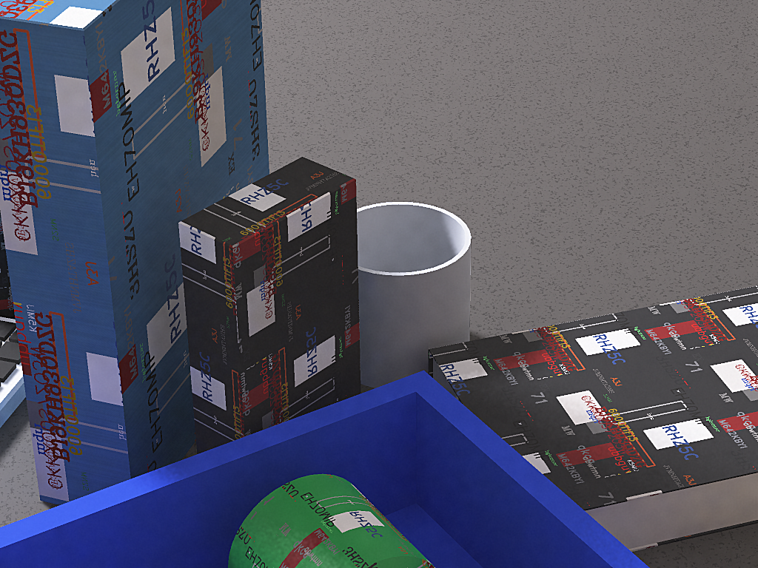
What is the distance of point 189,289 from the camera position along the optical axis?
92.9cm

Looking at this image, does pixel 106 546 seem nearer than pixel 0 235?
Yes

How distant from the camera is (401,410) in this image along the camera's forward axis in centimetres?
96.5

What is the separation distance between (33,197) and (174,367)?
145 millimetres

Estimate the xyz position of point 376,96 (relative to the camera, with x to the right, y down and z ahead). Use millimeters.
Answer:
(-2, -140, 1416)

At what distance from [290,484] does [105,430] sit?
0.407 ft

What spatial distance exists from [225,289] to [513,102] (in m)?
0.542

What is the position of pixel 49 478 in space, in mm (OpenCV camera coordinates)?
(-173, 102, 1001)

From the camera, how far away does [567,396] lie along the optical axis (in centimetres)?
102.8

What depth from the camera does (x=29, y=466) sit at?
1.039m

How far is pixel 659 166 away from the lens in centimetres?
131.8

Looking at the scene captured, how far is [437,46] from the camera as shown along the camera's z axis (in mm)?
1488

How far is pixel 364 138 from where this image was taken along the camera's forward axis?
1.359 meters

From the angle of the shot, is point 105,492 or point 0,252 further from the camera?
point 0,252

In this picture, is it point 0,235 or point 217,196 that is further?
point 0,235

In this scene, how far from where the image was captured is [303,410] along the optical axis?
98.0cm

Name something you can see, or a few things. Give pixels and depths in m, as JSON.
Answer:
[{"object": "box", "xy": [272, 302], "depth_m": 0.929}]

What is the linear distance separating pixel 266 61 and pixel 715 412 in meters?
0.581
